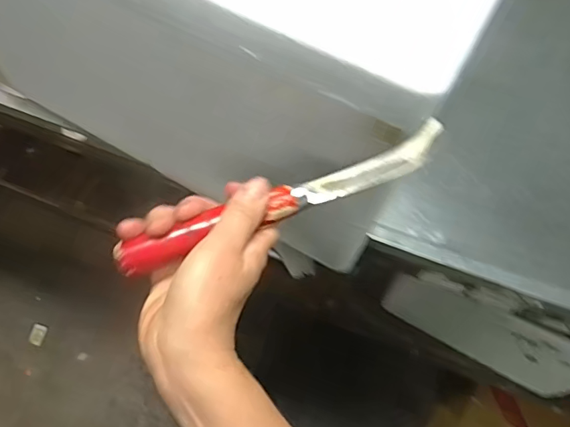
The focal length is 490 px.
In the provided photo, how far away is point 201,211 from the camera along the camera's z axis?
0.308 metres

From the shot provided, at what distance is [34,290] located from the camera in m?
1.326

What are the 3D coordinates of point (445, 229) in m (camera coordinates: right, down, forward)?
(0.216, 0.020, 0.700)

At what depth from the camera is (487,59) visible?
781 mm

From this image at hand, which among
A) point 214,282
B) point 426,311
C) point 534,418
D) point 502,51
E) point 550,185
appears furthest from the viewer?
point 534,418

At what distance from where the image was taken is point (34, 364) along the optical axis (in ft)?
4.178

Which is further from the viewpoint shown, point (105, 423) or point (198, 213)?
point (105, 423)

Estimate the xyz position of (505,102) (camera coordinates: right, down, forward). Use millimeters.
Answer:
(324, -167, 761)

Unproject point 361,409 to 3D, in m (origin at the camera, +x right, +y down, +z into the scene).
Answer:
(0.192, 0.507, 1.324)

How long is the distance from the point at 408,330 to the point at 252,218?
2.391 ft

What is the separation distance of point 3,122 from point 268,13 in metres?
0.707

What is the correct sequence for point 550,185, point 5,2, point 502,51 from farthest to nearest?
point 502,51, point 550,185, point 5,2

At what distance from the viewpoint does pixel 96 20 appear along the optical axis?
2.260ft

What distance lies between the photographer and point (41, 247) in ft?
4.421

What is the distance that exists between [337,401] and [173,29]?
103.2 cm

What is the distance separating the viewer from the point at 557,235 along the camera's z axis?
67.5 cm

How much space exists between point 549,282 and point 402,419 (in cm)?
76.8

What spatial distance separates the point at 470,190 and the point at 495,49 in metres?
0.236

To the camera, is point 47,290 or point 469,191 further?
point 47,290

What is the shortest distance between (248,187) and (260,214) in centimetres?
1.9

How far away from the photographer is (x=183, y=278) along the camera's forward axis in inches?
10.45

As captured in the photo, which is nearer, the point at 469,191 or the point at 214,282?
the point at 214,282

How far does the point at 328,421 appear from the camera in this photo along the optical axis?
1.344 meters
